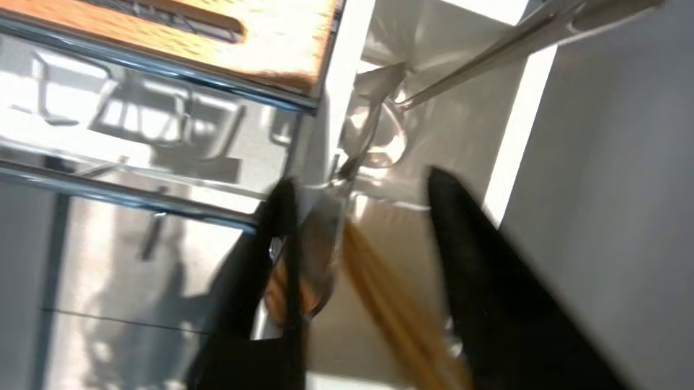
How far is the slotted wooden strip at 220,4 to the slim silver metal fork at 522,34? 3.8 inches.
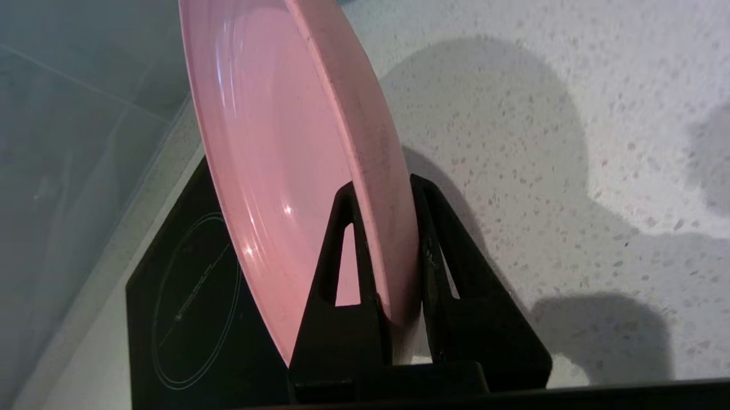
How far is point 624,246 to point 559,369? 2.6 inches.
